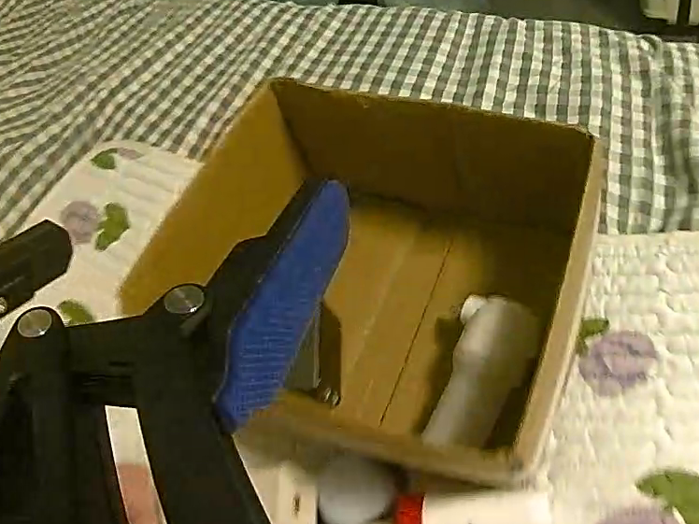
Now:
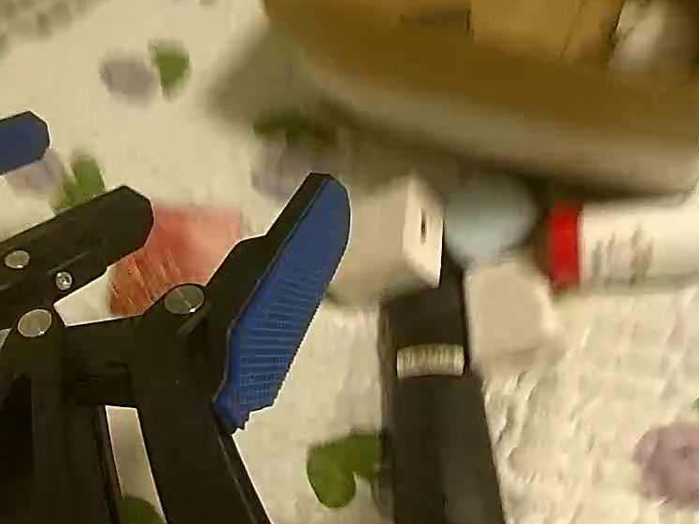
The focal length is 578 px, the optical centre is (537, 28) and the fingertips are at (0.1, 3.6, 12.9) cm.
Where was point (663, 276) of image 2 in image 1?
out of view
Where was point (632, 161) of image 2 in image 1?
[467, 470]
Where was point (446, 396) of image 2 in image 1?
out of view
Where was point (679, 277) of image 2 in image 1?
out of view
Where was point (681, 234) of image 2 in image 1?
[513, 523]
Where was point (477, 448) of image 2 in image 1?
out of view
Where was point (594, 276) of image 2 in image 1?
out of view
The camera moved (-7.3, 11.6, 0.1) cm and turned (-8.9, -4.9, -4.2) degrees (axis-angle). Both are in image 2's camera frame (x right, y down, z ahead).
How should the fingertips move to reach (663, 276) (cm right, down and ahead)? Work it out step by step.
In image 1: out of view, so can't triangulate
Depth ≈ 23.9 cm
Right of the camera ≈ 5.6 cm
Down from the camera ≈ 11.2 cm
Offset = (right, down, depth) - fingertips = (5.6, 11.2, 23.9) - (0.1, 3.6, 12.9) = (5.5, 7.6, 11.0) cm
Would closing now pinch that exact spot? no
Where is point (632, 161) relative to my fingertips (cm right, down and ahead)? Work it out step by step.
In image 1: (467, 470)
Lens distortion: too large to triangulate
Depth ≈ 24.4 cm
Right of the camera = (x - centre x) * depth / focal length = (632 - 537) * 24.4 / 578 = 4.0 cm
Down from the camera = (y - centre y) * depth / focal length = (161 - 28) * 24.4 / 578 = 5.6 cm
Offset = (right, down, depth) - fingertips = (4.0, 5.6, 24.4) - (0.1, 3.6, 12.9) = (3.9, 2.0, 11.5) cm
Would closing now pinch that exact spot? no
